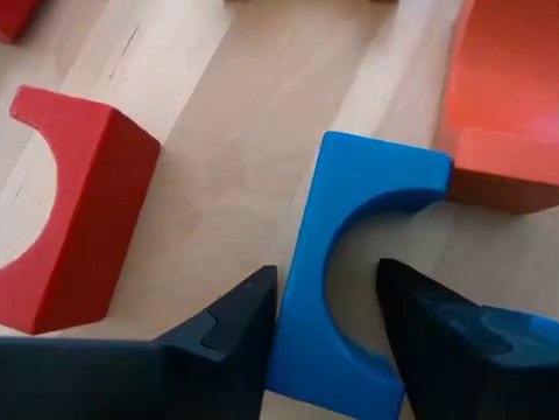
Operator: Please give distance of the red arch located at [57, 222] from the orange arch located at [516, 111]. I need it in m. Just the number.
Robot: 0.119
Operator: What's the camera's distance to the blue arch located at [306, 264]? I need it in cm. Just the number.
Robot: 8.5
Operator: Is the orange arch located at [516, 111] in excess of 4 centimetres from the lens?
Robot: Yes
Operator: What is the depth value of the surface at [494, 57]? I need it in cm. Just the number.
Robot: 9.9
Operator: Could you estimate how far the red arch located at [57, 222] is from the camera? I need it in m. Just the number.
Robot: 0.093
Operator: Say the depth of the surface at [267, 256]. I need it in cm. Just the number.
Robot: 11.5
